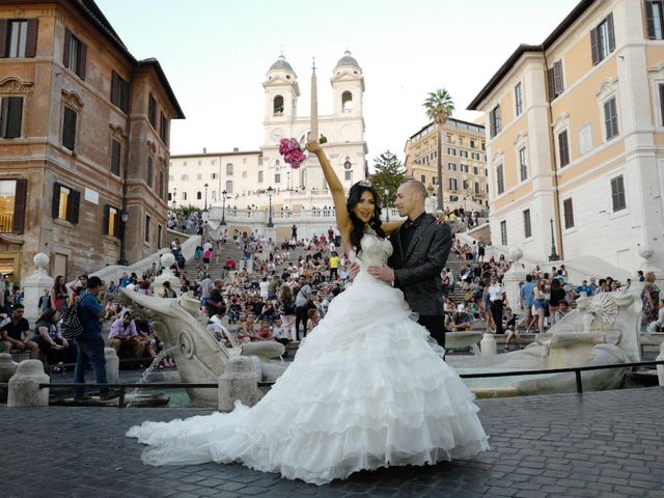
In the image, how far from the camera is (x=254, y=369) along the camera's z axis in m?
6.28

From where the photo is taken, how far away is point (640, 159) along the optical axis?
880 inches

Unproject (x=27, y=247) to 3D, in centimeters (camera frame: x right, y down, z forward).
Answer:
(-1305, -7, 2194)

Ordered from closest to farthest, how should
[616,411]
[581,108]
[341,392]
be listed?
[341,392], [616,411], [581,108]

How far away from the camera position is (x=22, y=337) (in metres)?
11.0

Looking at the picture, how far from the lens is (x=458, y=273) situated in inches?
1075

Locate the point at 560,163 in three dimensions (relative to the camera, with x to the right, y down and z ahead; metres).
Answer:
(13.04, -4.88, 29.17)

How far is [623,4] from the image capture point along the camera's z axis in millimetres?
23141

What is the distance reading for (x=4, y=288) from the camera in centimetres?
1454

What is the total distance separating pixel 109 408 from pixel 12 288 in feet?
55.3

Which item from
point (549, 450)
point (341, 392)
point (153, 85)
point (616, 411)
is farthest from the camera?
point (153, 85)

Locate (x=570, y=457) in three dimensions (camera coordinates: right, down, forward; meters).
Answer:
(1.78, 1.56, 3.83)

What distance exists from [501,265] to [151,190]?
21.4m

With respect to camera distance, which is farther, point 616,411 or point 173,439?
point 616,411

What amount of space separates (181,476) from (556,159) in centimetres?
3024

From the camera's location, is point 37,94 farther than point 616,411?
Yes

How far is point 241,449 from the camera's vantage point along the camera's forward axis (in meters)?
3.82

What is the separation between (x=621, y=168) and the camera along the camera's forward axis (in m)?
23.5

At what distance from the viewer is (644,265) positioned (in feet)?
65.8

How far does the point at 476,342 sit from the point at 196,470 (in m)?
9.48

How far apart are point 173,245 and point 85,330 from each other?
75.2 ft

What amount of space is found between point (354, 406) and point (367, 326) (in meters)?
0.60

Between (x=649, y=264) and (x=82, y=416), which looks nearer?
(x=82, y=416)
